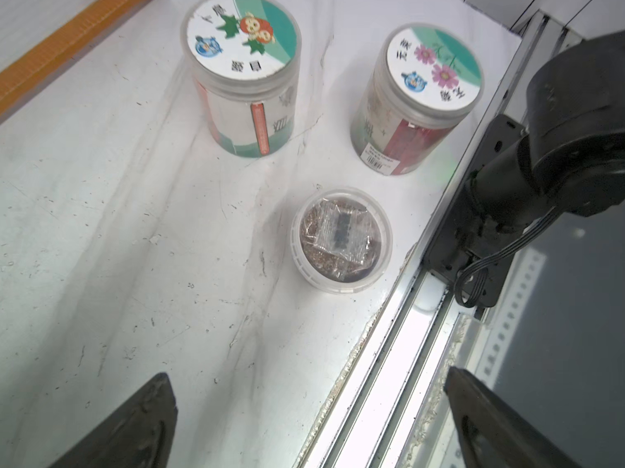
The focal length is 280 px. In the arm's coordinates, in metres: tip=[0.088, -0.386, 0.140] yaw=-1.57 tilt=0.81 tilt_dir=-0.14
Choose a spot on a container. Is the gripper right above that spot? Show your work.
Container: at (239, 32)
Going straight down, the gripper lands at: (280, 352)
Gap right in the image ≈ -0.039 m
Gap up in the image ≈ 0.187 m
Image right, in the arm's axes = (cos(yaw), sin(yaw)) = (cos(-1.57), sin(-1.57)) = (0.001, -1.000)
Image up, in the arm's axes = (-sin(yaw), cos(yaw)) = (1.000, 0.001)
Move = gap right × image right + gap up × image up = -0.039 × (0.001, -1.000) + 0.187 × (1.000, 0.001) = (0.187, 0.039) m
New position = tip + move = (0.088, -0.386) + (0.187, 0.039) = (0.275, -0.347) m
Distance to move = √(0.187² + 0.039²) = 0.191 m
Lined up (within 0.02 m)? 0.191 ≥ 0.02, so no
